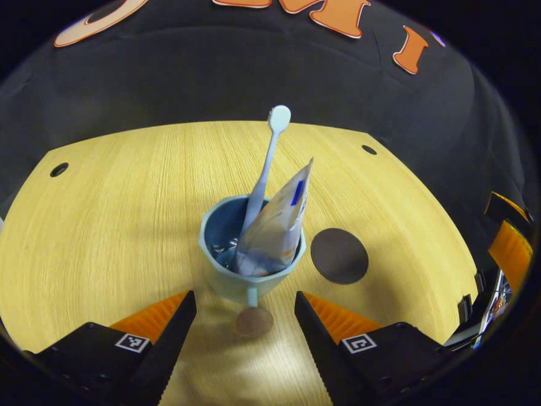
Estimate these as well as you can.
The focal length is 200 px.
Ranking the spot at pixel column 308, row 225 and the spot at pixel column 315, row 288 by depth, the farther comes out as the spot at pixel column 308, row 225.
The distance between the camera and the spot at pixel column 317, row 274 comes out to 0.244 meters.
In camera coordinates, the spot at pixel column 91, row 185 has a depth of 0.257 meters.
Between the spot at pixel column 286, row 166 and the spot at pixel column 364, row 296, the more distant from the lens is the spot at pixel column 286, row 166.
Relative to the camera, the spot at pixel column 81, row 221 sits at a depth of 0.203 meters.
A straight line from the spot at pixel column 81, row 221 to the spot at pixel column 286, row 166 would be 0.417 meters long.
The actual distance between the spot at pixel column 308, row 225 and the spot at pixel column 364, row 296 is close to 0.157 meters.
